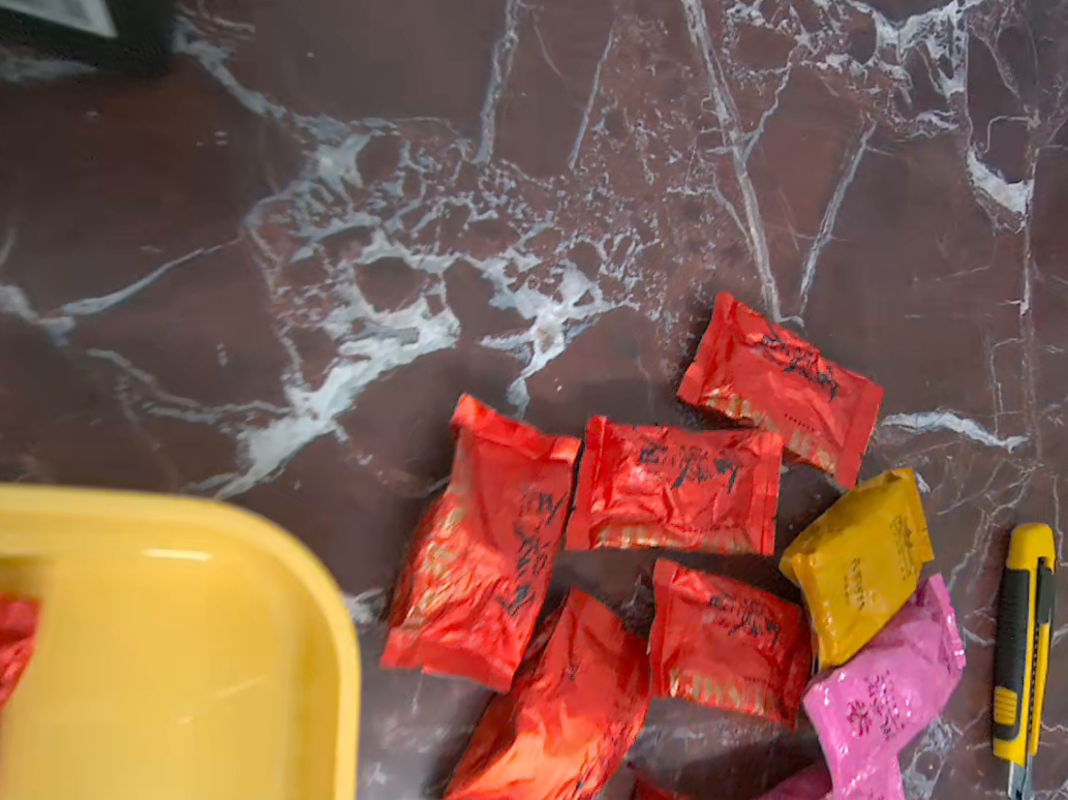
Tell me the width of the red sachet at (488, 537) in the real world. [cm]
5.4 cm
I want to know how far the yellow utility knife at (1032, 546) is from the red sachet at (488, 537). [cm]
34.9 cm
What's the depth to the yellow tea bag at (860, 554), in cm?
33.1 cm
